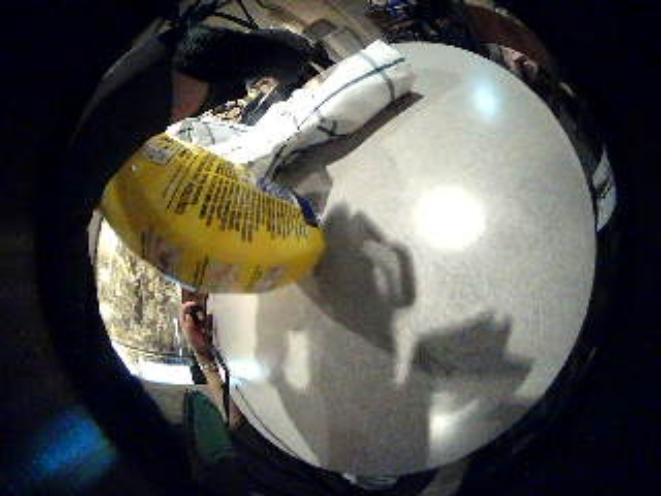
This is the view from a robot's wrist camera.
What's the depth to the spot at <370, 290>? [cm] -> Roughly 7.9cm from the viewpoint.
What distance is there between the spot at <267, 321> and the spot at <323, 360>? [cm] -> roughly 7.7cm
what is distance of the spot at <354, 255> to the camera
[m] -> That's 0.091m.
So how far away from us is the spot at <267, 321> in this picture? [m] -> Roughly 0.136m from the viewpoint.
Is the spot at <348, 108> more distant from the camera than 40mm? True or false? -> True
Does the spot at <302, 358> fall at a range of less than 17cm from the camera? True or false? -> True
